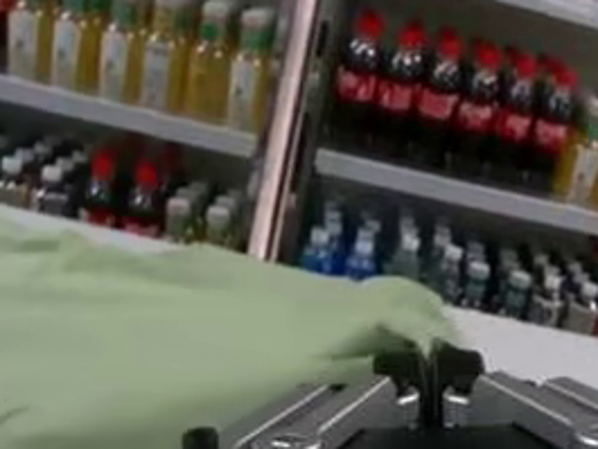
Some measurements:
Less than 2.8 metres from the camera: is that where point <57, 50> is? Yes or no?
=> yes
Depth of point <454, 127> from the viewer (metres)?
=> approximately 1.29 metres
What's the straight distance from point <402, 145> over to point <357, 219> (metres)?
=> approximately 0.22 metres
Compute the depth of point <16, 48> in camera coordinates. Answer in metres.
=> approximately 1.34 metres
